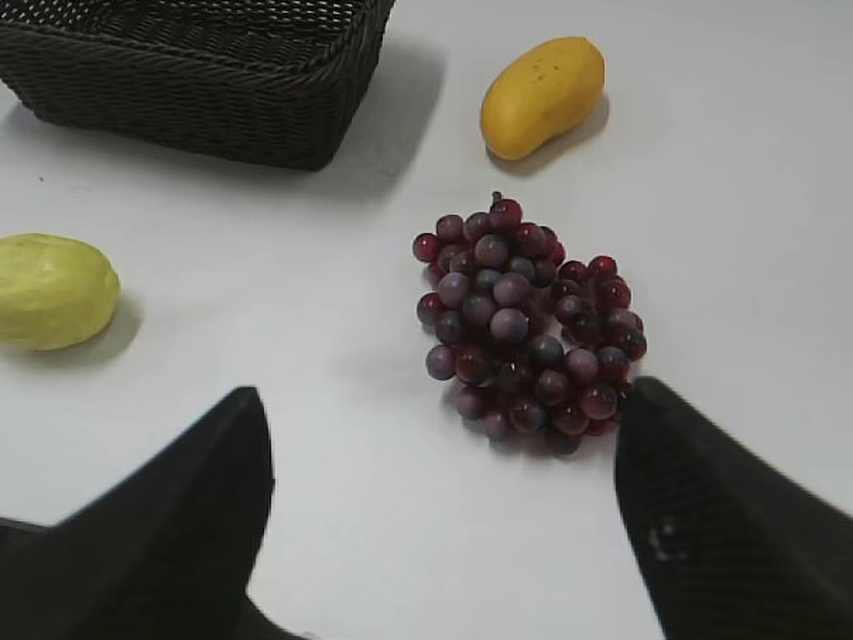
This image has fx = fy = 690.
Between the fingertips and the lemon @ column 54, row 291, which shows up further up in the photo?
the lemon @ column 54, row 291
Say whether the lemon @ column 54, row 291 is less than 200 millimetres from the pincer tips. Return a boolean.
false
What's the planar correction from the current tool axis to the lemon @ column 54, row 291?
left 214 millimetres, down 85 millimetres
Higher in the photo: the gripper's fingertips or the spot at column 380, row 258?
the spot at column 380, row 258
